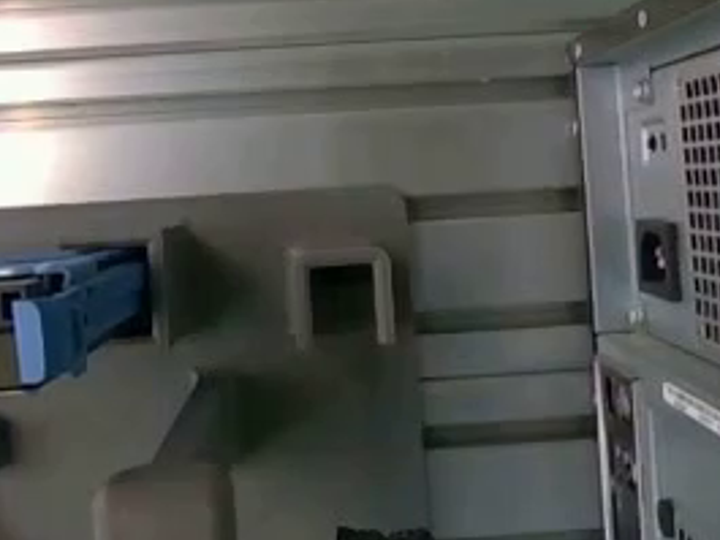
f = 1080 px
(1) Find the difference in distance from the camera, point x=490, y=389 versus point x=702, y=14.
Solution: about 13.0 cm
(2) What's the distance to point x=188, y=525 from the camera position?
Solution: about 23.4 cm
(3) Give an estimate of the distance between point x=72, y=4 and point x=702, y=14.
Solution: about 21.7 cm
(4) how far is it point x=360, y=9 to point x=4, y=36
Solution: about 12.5 cm
